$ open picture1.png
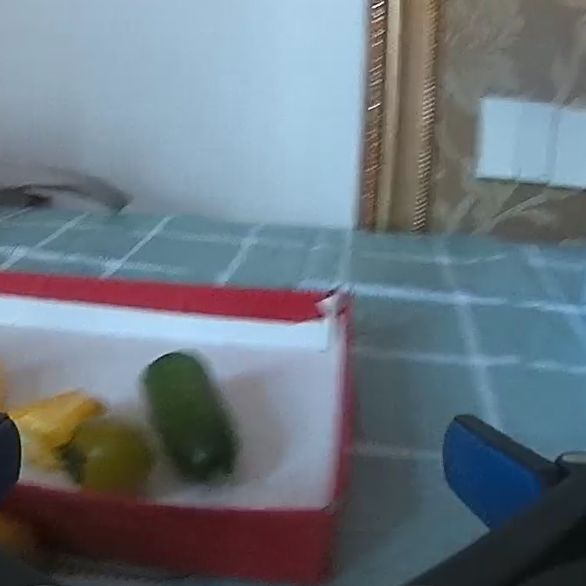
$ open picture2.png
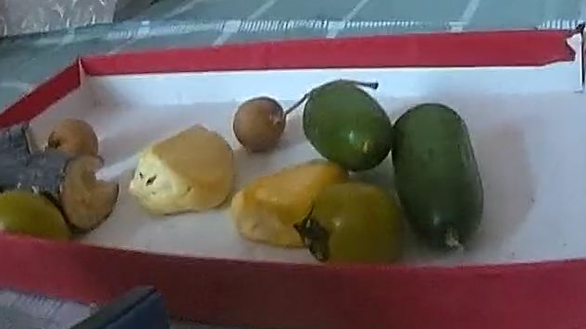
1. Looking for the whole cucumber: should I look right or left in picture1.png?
left
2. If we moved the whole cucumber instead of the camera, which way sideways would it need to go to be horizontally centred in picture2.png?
left
